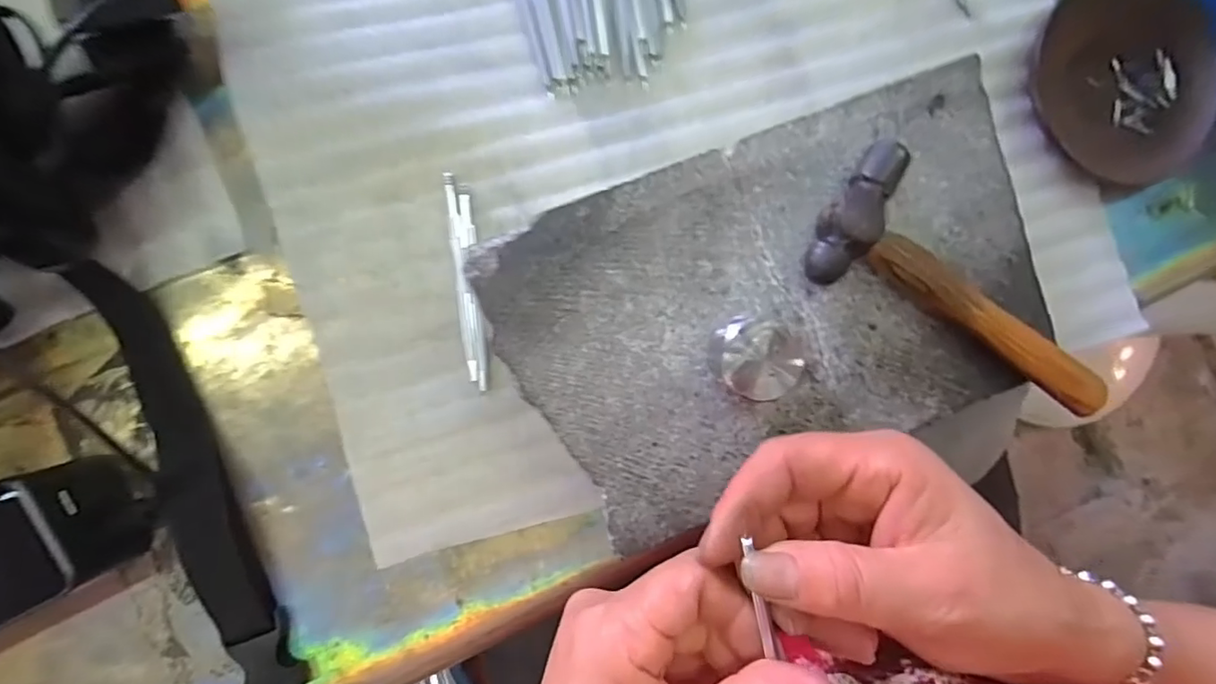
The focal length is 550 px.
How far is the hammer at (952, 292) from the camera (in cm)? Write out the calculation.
Opposite edges: (809, 244), (1109, 395)
Actual span across the line of sight: about 14.7 cm
Span in the image = sqrt((1109 - 809)^2 + (395 - 244)^2) = 336 px
Distance from the camera = focal length * actual span / span in the image = 550 * 14.7 / 336 = 24.1 cm
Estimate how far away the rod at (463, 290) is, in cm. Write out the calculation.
Opposite edges: (453, 173), (474, 383)
Actual span across the line of sight: about 10.6 cm
Span in the image = sqrt((474 - 453)^2 + (383 - 173)^2) = 211 px
Distance from the camera = focal length * actual span / span in the image = 550 * 10.6 / 211 = 27.6 cm
